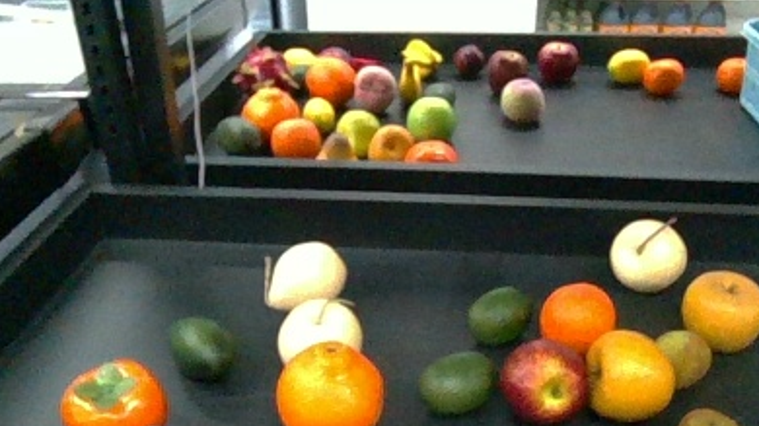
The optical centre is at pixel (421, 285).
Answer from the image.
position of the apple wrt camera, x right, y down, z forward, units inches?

4.5, 3.4, 28.0

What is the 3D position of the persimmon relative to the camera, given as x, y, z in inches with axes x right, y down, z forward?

-10.7, 4.1, 26.7

